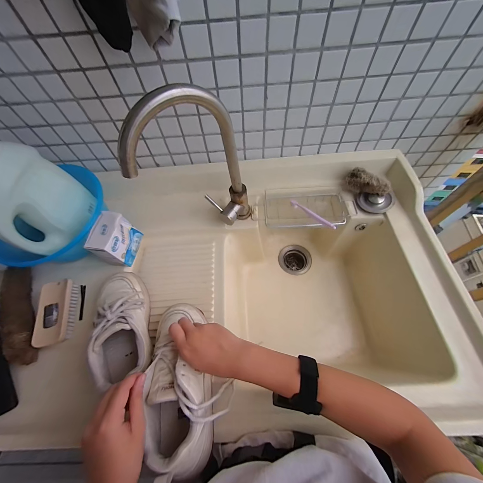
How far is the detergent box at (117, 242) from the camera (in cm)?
48.8
